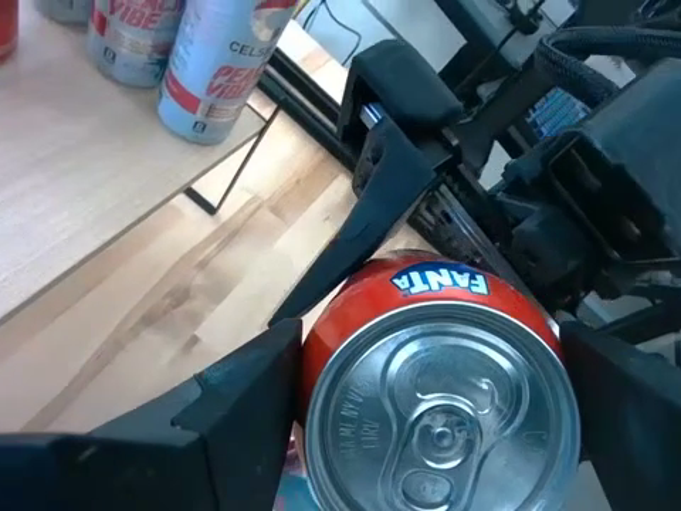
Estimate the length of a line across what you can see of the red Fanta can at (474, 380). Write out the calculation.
True size ~ 5.2 cm
Edges: (302, 380), (569, 380)
Size in the image = 569 - 302 = 267 px
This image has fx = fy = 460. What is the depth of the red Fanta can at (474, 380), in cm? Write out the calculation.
Distance = focal length * true size / size in the image = 460 * 5.2 / 267 = 9.0 cm
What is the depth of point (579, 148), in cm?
13.2
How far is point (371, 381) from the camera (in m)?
0.09
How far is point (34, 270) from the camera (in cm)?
24.9
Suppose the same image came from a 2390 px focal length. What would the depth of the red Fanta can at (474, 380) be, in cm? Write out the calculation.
Distance = focal length * true size / size in the image = 2390 * 5.2 / 267 = 46.5 cm
